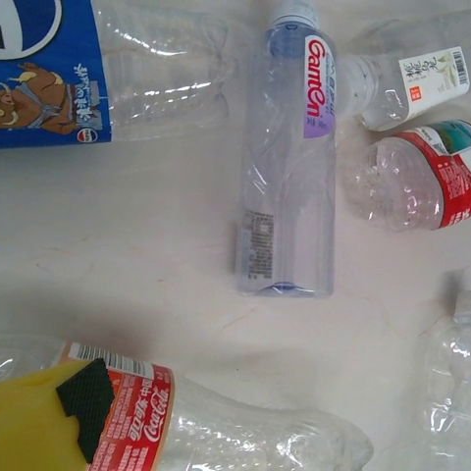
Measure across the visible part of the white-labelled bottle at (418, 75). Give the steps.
Real size ~ 7.4 cm
Endpoints: (394, 20), (433, 107)
Apparent size = sqrt((433 - 394)**2 + (107 - 20)**2) = 95 px
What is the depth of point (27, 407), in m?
0.068
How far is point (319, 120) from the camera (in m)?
0.210
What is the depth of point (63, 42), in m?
0.154
